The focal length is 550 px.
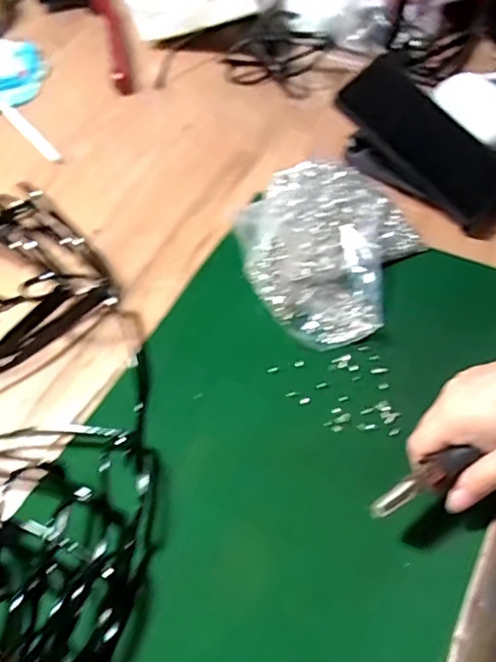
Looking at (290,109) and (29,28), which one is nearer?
(290,109)

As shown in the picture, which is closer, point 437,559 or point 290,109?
point 437,559

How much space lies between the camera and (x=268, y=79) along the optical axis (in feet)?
2.069

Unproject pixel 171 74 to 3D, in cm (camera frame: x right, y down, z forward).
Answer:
(-8.9, -29.3, 66.8)

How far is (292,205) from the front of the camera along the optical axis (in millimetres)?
477

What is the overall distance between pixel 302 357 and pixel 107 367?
0.512 feet

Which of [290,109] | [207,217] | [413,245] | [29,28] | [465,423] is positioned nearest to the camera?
[465,423]

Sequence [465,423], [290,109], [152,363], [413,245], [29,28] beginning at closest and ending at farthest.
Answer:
[465,423]
[152,363]
[413,245]
[290,109]
[29,28]

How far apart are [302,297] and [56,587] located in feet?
0.903

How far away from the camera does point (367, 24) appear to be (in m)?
0.630

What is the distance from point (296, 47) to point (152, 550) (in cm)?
54.5

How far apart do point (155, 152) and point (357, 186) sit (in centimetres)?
23.4

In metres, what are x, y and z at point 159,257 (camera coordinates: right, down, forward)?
(-0.079, -0.063, 0.505)

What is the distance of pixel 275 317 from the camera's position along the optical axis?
0.443 m

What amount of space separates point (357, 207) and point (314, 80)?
25.9 centimetres

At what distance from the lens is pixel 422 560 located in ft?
1.097

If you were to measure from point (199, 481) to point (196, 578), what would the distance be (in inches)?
2.53

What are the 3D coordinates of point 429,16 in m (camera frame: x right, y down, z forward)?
(0.214, -0.364, 0.679)

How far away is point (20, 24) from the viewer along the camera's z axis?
0.760m

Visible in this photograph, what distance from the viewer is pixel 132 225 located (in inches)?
21.09

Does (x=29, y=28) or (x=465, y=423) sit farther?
(x=29, y=28)

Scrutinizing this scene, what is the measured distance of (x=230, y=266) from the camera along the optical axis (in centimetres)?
44.3

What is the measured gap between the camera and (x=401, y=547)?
338 millimetres
